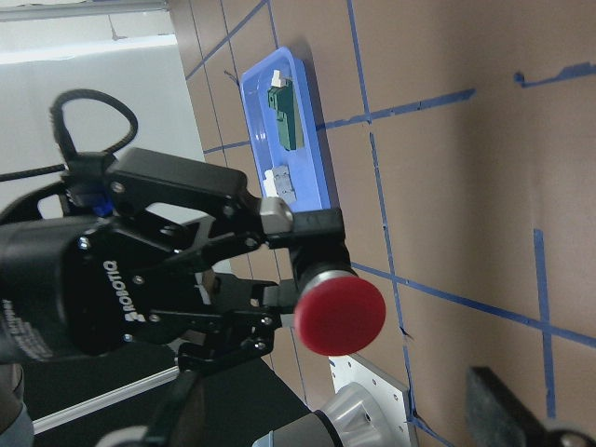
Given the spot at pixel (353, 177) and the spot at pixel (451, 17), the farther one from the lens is the spot at pixel (353, 177).
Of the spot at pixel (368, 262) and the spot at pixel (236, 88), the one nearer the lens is the spot at pixel (368, 262).
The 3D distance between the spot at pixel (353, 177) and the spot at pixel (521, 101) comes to 31cm.
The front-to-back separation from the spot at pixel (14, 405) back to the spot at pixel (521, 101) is 8cm.
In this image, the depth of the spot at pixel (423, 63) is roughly 48cm.
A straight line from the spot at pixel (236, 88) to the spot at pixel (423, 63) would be 62cm long.
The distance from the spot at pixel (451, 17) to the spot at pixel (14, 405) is 51cm.
